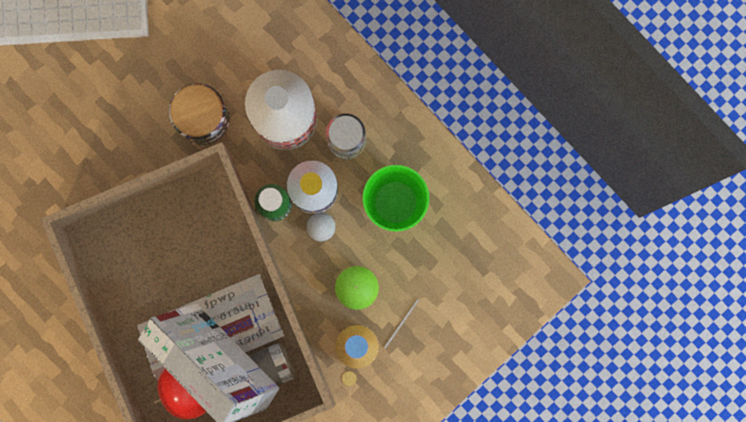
The z-distance from the camera to the bottle at x=356, y=346 is 3.34 m.
Seen from the camera, the ball at x=320, y=227 lies at a depth of 3.47 m.
Seen from the camera, the can at x=346, y=135 lies at a depth of 3.39 m.
Seen from the camera, the jar at x=199, y=113 lies at a depth of 3.39 m.
Pixel x=420, y=392 has a depth from the camera of 3.50 m.
In camera coordinates, pixel x=284, y=400 has a depth of 3.50 m.
The distance separating the jar at x=199, y=113 and the can at x=346, y=135 is roughly 0.20 m.
